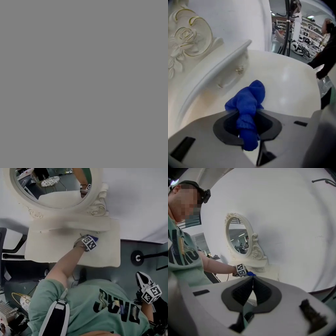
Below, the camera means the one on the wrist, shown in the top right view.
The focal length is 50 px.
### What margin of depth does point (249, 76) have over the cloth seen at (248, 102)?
7.0 centimeters.

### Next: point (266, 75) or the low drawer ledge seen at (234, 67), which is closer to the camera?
The low drawer ledge seen at (234, 67).

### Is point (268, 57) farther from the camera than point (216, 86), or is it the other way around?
Point (268, 57).

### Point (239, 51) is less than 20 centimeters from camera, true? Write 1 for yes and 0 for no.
1

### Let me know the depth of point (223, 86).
11.6 centimeters.

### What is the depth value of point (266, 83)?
14.4 centimeters.

